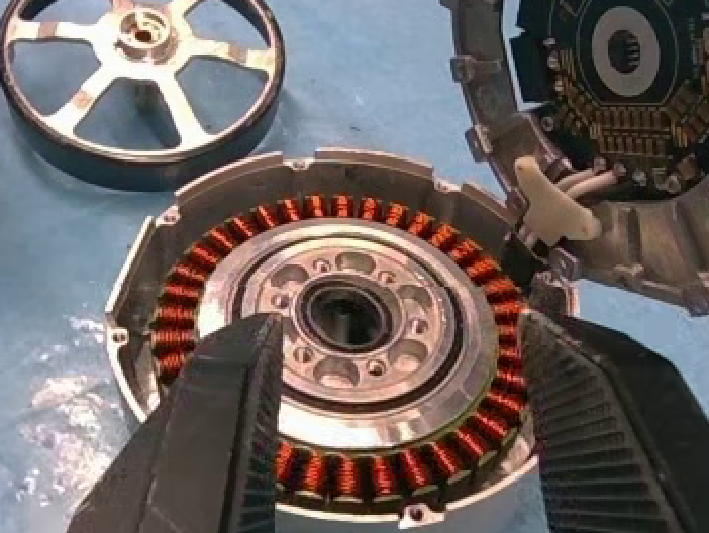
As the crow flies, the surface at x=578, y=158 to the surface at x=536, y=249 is 2.4 cm.
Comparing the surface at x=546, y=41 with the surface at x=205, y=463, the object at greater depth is the surface at x=546, y=41.
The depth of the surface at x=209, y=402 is 7.7 cm.
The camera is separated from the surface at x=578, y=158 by 16.7 cm.
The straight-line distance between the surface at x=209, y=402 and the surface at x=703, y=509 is 4.4 cm.
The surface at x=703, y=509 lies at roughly 6.5 cm from the camera.
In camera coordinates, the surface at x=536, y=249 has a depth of 18.0 cm.
